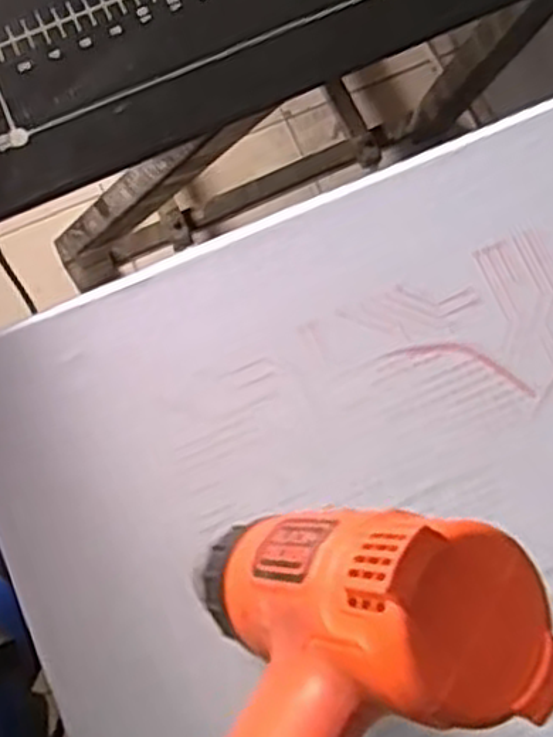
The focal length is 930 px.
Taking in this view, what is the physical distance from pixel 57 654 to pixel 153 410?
0.132 m

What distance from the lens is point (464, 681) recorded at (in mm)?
308

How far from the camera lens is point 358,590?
1.075 feet

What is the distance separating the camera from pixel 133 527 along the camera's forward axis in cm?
52.0

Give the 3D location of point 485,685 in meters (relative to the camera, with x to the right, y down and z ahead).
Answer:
(0.061, 0.092, 0.310)

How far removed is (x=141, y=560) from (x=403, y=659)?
0.784 ft

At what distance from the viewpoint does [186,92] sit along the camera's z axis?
1.753ft

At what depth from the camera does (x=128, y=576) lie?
0.517 metres

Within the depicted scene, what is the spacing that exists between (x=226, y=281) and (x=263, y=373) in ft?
0.182

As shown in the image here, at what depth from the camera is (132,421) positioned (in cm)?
52.0

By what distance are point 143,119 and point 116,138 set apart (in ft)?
0.064

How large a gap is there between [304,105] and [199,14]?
938 mm

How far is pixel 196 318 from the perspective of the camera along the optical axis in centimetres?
52.8

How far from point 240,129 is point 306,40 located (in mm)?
396

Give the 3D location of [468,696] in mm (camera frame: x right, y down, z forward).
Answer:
(56, 95, 309)

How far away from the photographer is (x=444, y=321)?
1.788 feet

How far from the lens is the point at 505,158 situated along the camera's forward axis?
559mm

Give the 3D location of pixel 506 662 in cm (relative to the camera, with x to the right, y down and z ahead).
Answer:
(6.8, 8.6, 31.3)
